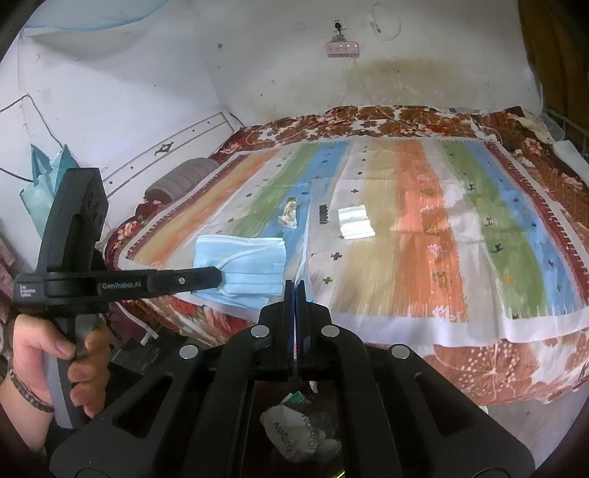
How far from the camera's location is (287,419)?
0.320 metres

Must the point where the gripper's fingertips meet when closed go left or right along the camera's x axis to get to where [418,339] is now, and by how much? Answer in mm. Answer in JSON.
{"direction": "right", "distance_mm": 165}

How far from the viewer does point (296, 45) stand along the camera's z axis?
995 millimetres

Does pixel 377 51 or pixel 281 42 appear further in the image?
pixel 281 42

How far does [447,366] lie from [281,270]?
0.854ft

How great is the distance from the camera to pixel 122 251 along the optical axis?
65.3 cm

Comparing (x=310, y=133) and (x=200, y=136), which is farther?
(x=200, y=136)

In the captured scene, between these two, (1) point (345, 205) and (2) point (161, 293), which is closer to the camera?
(2) point (161, 293)

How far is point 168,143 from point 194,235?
2.918 feet

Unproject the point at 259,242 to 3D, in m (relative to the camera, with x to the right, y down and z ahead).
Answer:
(-0.032, 0.010, 0.219)

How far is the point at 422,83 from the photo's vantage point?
85.5 cm

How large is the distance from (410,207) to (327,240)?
0.678ft

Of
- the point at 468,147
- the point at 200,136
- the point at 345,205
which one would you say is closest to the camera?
the point at 345,205

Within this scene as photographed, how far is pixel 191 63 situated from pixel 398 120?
1.410 metres

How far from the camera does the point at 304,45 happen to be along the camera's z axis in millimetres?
978

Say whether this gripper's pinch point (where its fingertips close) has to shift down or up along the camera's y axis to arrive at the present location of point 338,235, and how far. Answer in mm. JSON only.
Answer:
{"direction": "up", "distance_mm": 31}

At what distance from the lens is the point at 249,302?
0.714 feet

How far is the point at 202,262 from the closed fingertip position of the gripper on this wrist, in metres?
0.109

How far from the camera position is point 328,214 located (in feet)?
1.717

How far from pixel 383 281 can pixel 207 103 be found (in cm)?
162.0

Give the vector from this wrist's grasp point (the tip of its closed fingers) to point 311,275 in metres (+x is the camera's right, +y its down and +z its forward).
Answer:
(0.033, 0.038, 0.254)

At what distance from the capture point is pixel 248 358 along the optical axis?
6.6 cm

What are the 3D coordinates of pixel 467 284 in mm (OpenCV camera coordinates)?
(280, 84, 275)

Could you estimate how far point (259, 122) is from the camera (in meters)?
1.473

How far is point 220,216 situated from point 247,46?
4.086 feet

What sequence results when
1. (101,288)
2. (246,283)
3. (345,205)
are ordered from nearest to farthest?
(101,288)
(246,283)
(345,205)

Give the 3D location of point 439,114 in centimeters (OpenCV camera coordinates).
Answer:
(74.2, -59.8, 84.8)
